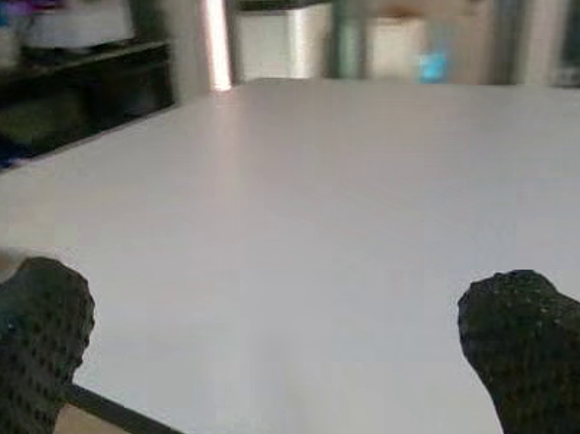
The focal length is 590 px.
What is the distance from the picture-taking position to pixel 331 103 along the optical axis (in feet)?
2.788

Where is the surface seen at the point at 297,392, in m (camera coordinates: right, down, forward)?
(0.003, 0.081, 0.267)

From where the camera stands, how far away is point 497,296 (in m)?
0.093

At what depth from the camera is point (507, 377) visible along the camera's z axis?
0.091 meters

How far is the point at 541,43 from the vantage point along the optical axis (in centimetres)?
117.5

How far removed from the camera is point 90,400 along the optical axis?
0.275m

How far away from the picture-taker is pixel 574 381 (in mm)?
75

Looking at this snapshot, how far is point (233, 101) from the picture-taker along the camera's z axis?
87.0 cm

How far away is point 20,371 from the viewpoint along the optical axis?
2.75 inches

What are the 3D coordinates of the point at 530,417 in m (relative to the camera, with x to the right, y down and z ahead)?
(0.034, 0.028, 0.085)

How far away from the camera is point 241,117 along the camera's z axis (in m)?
0.815

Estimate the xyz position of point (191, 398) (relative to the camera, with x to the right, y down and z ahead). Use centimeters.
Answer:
(-4.6, 8.4, 26.6)
